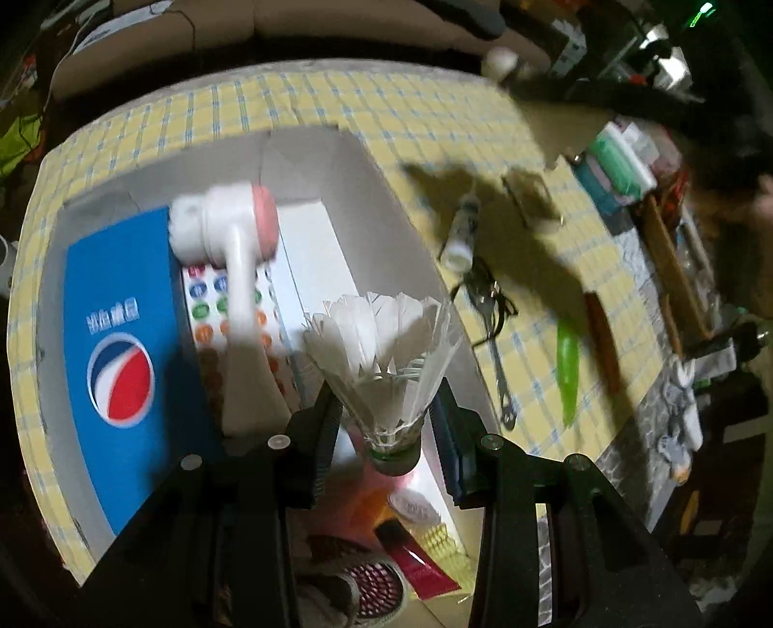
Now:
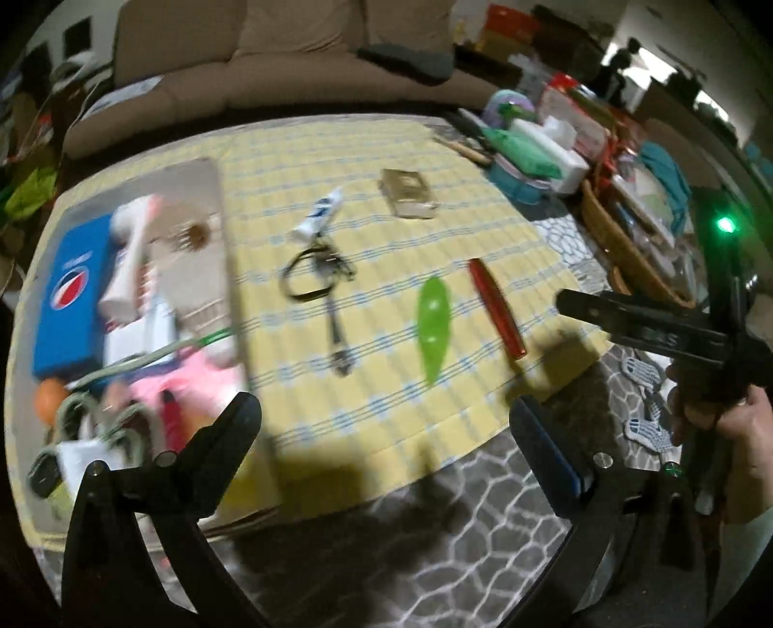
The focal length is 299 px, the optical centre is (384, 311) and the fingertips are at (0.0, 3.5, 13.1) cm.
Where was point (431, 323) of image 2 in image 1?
[566, 365]
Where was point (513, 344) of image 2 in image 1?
[614, 379]
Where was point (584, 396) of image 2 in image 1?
[640, 419]
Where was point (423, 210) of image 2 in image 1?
[552, 228]
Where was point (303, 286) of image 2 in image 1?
[470, 327]
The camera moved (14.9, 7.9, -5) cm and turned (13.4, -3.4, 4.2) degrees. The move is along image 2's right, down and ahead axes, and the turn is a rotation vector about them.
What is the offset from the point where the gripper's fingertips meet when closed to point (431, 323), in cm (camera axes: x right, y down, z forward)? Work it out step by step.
Same point in image 1: (566, 365)
Lens distortion: too large to triangulate
Estimated depth: about 26.3 cm
Right of the camera = (x - centre x) * depth / focal length = (431 - 384) * 26.3 / 299 = 4.1 cm
Down from the camera = (y - centre y) * depth / focal length = (323 - 311) * 26.3 / 299 = 1.1 cm
From the fingertips = (right, down, depth) - fingertips = (4.1, 1.1, 26.3) - (0.0, 3.5, 13.1) = (4.1, -2.4, 13.2) cm
Would closing now pinch that exact spot? no
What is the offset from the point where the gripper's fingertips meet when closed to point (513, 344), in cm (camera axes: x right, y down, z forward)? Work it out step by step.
Same point in image 1: (614, 379)
Lens distortion: too large to triangulate
Estimated depth: about 26.0 cm
Right of the camera: about 12.1 cm
Down from the camera: about 3.1 cm
From the fingertips = (right, down, depth) - fingertips = (12.1, 3.1, 26.0) - (0.0, 3.5, 13.1) = (12.1, -0.4, 12.9) cm
Would closing now pinch that exact spot? no
